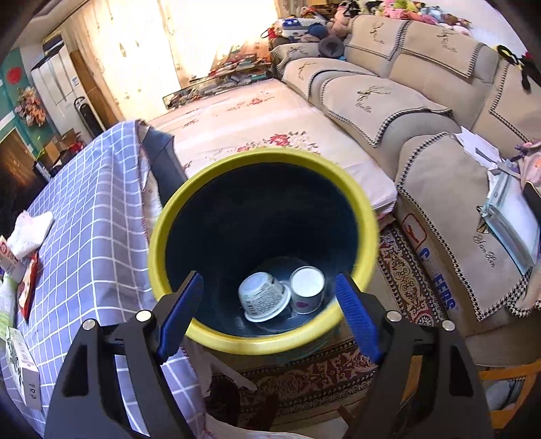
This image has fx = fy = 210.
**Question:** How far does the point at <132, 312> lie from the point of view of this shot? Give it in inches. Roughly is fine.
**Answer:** 6 inches

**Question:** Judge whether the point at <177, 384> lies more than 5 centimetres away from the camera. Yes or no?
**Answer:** yes

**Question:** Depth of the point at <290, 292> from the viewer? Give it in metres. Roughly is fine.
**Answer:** 0.33 metres

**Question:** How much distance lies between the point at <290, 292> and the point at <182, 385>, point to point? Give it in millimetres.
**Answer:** 236 millimetres

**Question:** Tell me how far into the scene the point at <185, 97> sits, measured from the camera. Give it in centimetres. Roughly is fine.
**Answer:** 196 centimetres

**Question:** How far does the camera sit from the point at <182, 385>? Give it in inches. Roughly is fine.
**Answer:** 5 inches

